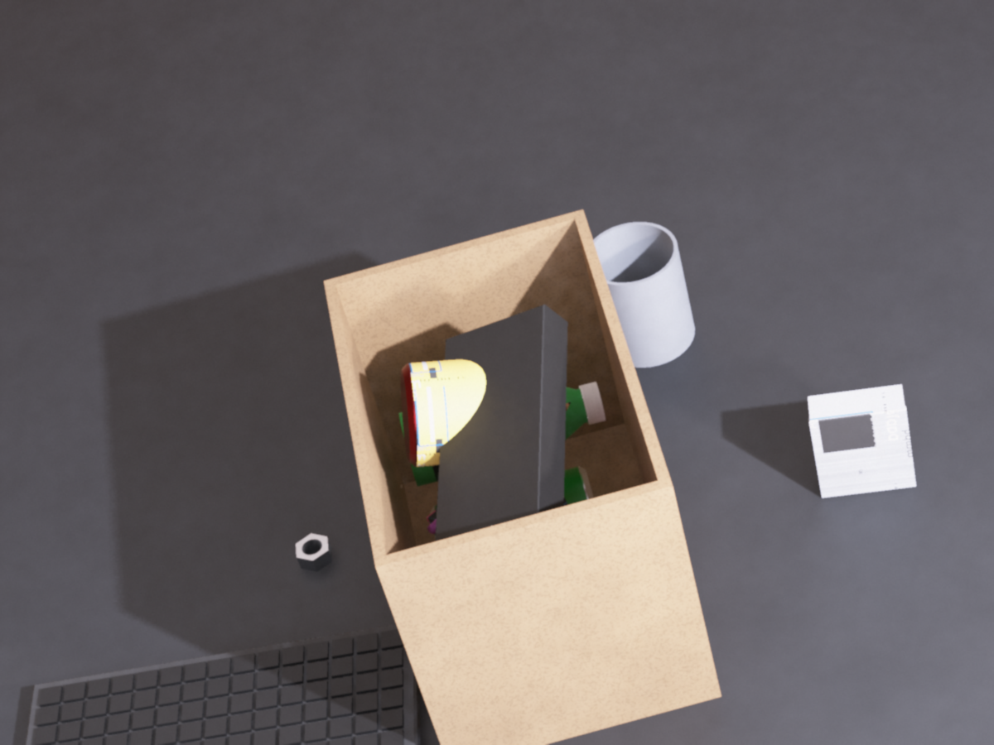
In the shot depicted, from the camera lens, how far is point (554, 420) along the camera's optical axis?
1627 mm

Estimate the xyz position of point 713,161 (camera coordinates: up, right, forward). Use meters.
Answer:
(0.189, 0.194, 2.113)

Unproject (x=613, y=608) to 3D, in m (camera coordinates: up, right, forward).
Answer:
(-0.160, 0.079, 1.598)

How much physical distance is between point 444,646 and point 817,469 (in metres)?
0.35

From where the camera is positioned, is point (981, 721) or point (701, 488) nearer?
point (981, 721)

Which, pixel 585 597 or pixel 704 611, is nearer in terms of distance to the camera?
pixel 585 597

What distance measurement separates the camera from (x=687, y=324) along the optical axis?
6.351ft

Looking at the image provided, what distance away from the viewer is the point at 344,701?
1.73 meters

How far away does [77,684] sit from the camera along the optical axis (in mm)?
1793

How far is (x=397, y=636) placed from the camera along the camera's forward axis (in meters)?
1.76

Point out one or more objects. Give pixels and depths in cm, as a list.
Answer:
- box (508, 425): 162.8 cm
- nut (316, 558): 184.1 cm

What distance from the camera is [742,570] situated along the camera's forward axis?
1758 mm

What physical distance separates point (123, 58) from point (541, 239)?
832mm

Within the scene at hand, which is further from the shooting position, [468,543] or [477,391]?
[477,391]

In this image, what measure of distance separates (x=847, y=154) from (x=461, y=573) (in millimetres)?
705

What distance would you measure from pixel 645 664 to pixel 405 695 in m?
0.19

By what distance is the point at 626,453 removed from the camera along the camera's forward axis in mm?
1868

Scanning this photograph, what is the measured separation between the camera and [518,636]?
160.0 centimetres
